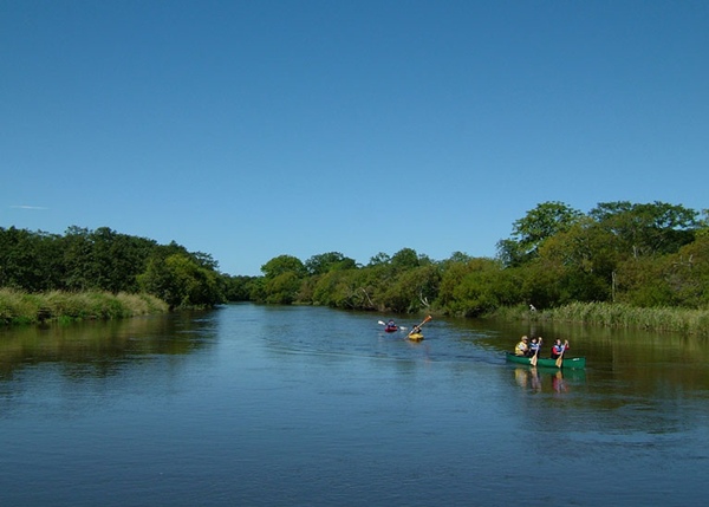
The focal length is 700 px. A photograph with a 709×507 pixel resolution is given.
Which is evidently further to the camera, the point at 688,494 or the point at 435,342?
the point at 435,342

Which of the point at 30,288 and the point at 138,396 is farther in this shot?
the point at 30,288

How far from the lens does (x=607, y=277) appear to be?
7431 cm

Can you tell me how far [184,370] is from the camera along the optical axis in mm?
29953

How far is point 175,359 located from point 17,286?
34.6 m

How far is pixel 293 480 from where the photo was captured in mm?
13914

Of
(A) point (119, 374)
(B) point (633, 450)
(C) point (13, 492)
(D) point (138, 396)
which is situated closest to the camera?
(C) point (13, 492)

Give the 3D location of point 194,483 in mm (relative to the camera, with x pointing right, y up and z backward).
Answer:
(-3099, -4461, -13617)

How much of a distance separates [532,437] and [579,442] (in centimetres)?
115

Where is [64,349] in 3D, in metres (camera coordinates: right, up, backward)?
(-14.90, -4.92, -36.12)

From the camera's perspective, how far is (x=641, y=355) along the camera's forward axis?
36875mm

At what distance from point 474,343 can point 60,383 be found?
26911mm

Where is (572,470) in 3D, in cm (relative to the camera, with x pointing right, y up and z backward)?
(455, -454, -1468)

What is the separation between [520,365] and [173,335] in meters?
26.9

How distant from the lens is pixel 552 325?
6300 cm

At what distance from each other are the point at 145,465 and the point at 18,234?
58.3m

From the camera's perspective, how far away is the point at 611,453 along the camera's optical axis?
16.1m

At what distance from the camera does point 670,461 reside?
15445mm

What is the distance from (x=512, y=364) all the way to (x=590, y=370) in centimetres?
360

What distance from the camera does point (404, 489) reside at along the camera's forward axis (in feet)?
44.1

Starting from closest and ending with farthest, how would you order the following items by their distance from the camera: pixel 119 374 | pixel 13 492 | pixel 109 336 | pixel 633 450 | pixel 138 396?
pixel 13 492, pixel 633 450, pixel 138 396, pixel 119 374, pixel 109 336

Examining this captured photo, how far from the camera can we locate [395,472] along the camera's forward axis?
14555 millimetres

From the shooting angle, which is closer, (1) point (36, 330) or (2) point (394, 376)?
(2) point (394, 376)
